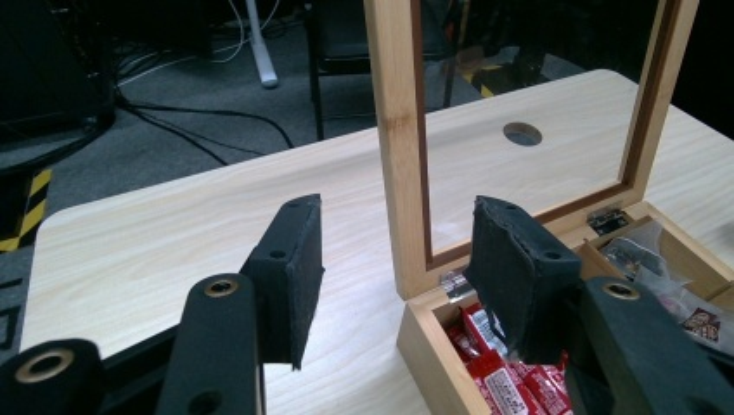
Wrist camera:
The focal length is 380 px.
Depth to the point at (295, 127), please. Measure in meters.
1.493
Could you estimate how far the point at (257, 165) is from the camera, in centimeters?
43.4
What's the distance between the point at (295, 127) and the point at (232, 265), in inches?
47.9
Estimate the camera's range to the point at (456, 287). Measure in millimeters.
255
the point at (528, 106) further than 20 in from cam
no
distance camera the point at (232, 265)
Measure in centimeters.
34.6
